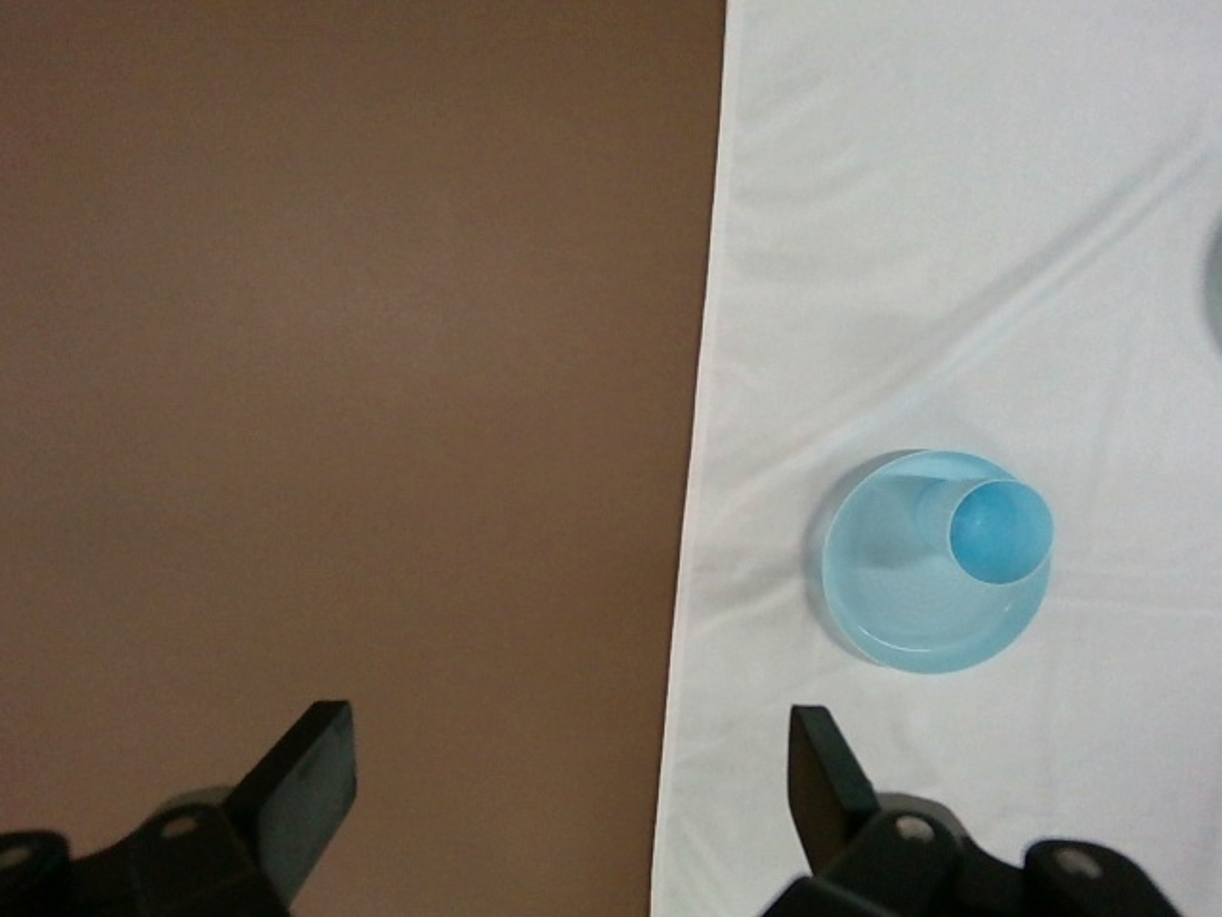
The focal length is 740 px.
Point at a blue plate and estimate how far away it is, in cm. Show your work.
Pixel: (909, 610)
Opposite edges: (885, 465), (973, 664)
Span in pixels = sqrt((973 - 885)^2 + (664 - 465)^2) = 218 px
True span ≈ 18.3 cm
Distance = focal length * true span / span in pixels = 740 * 18.3 / 218 = 62.1 cm
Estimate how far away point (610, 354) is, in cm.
59.2
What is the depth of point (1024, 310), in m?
0.586
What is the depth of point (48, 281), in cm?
58.7
